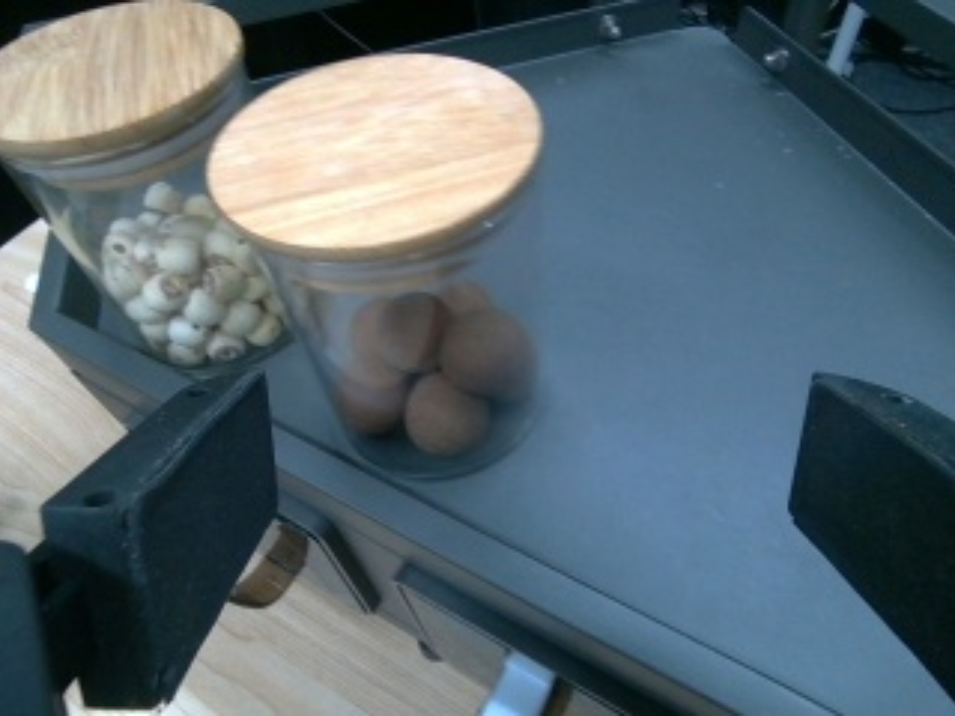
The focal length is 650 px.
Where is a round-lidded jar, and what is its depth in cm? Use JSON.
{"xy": [374, 162], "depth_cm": 12.4}
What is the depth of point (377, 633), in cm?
27.1
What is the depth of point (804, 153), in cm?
25.0
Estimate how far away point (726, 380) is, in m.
0.19
